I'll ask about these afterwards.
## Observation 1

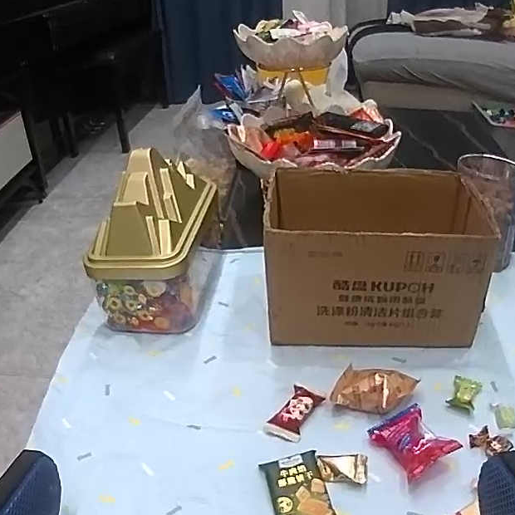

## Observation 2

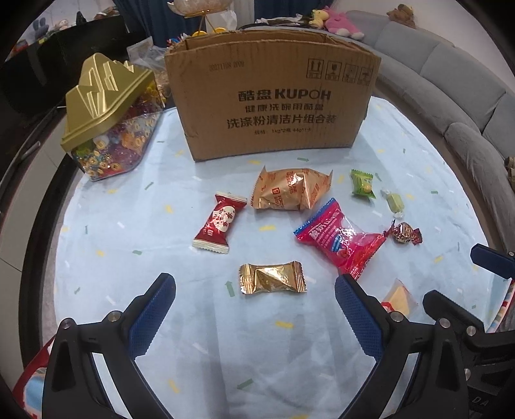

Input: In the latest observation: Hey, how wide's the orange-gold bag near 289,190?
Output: 42mm
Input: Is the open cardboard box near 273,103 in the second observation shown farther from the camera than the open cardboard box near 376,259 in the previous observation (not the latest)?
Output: nope
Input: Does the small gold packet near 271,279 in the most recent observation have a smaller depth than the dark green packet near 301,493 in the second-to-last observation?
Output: yep
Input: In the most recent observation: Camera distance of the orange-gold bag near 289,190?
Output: 183mm
